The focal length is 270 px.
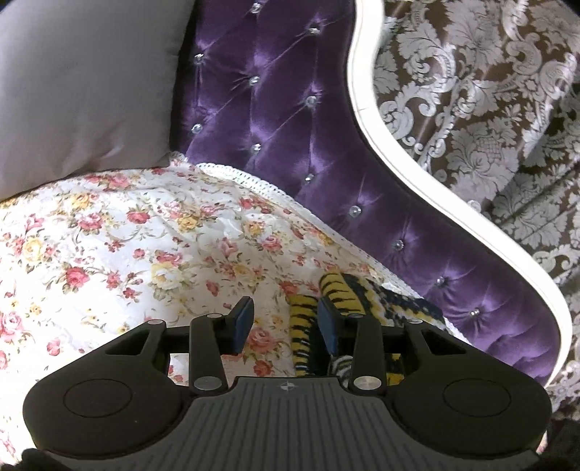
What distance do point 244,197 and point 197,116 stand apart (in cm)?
16.4

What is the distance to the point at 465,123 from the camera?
0.36 metres

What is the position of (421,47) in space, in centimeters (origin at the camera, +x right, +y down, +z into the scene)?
(20.7, -30.0, 29.6)

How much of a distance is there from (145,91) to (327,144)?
270 mm

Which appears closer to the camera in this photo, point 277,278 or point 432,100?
point 277,278

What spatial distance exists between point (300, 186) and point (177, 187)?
19.5 centimetres

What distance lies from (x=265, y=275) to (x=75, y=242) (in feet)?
0.65

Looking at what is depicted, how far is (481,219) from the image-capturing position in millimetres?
365

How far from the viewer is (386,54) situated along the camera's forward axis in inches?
13.38

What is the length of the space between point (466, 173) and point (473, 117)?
0.331ft

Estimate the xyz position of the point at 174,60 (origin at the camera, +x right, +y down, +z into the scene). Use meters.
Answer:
(-0.141, -0.230, 0.263)

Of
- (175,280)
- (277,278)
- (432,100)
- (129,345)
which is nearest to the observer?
(129,345)

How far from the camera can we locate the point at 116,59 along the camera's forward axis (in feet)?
0.64

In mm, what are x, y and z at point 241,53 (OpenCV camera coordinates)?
(-69, -290, 337)

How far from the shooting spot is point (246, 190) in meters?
0.40

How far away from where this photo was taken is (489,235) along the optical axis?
1.182 feet

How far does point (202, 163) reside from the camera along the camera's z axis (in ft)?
1.38

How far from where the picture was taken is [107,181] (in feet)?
0.85

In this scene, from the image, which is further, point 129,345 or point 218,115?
point 218,115

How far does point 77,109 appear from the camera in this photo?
0.615 feet

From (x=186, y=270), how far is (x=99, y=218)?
0.11 m

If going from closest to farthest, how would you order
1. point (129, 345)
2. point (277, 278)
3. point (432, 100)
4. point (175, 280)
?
point (129, 345) < point (175, 280) < point (277, 278) < point (432, 100)

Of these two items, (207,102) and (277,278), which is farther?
(207,102)
